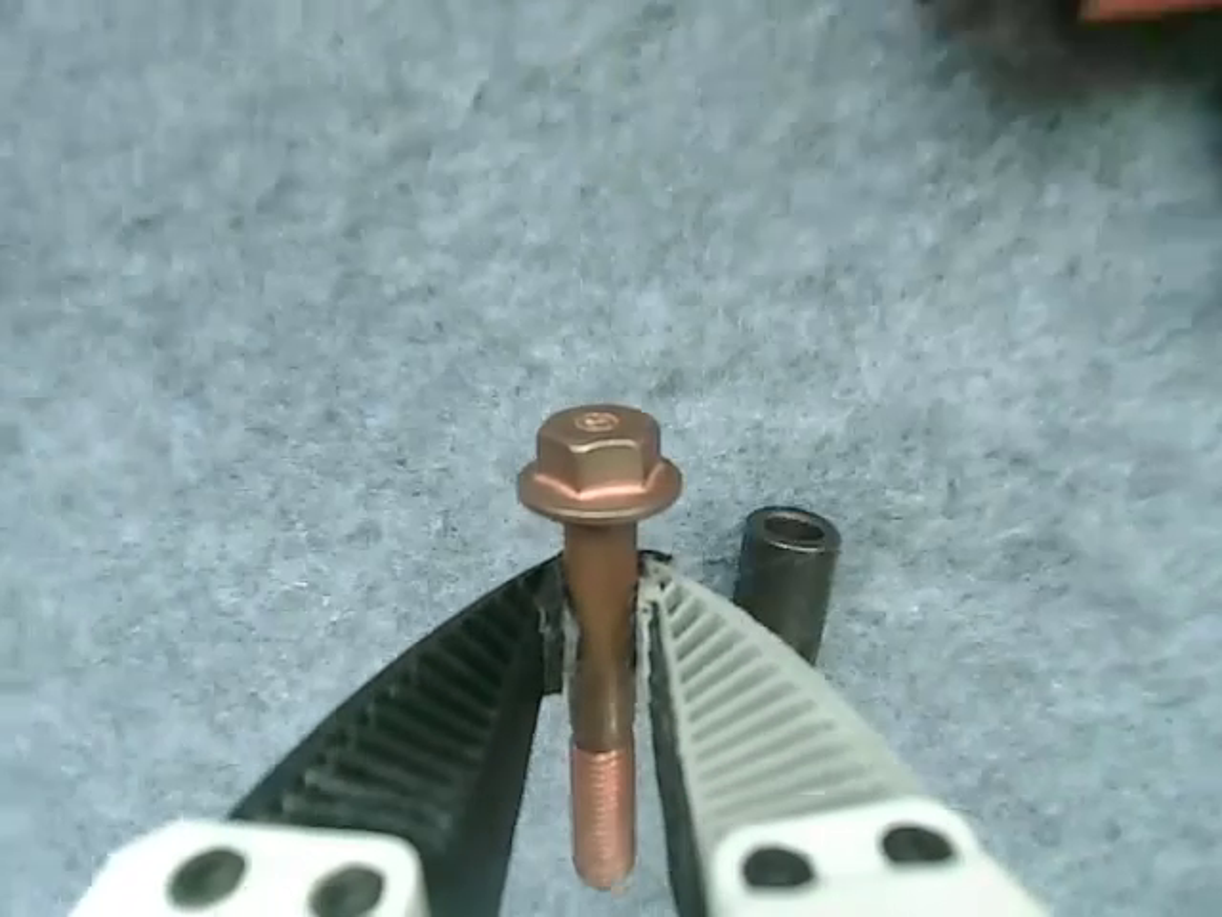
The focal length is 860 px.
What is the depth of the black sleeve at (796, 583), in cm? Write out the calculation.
Actual size: about 1.7 cm
Endpoints: (737, 572), (830, 590)
Size in pixels = sqrt((830 - 737)^2 + (590 - 572)^2) = 95 px
Distance from the camera = focal length * actual size / size in pixels = 860 * 1.7 / 95 = 15.4 cm
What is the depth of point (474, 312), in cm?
15.7
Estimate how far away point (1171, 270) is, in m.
0.145
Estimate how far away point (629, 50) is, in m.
0.141
